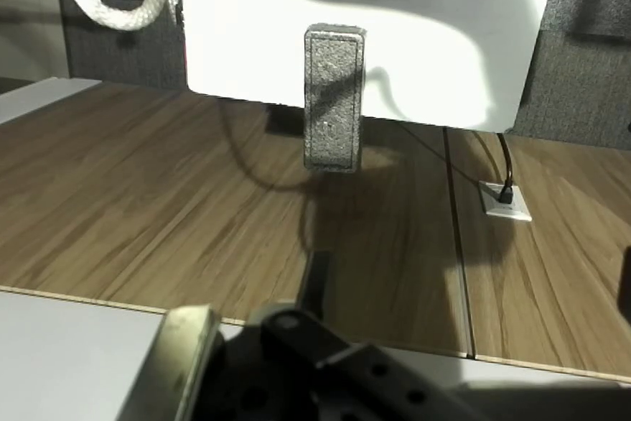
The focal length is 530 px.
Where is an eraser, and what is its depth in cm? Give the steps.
Pixel: (334, 102)
Edges: (331, 171), (335, 25)
Apparent span = √((335 - 331)² + (171 - 25)²) = 146 px
True span ≈ 12.2 cm
Depth = focal length · true span / apparent span = 530 · 12.2 / 146 = 44.3 cm
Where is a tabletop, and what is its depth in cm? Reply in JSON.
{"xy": [387, 232], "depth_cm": 82.6}
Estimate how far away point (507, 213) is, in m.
0.931
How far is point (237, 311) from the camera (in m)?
0.629
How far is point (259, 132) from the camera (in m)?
1.187
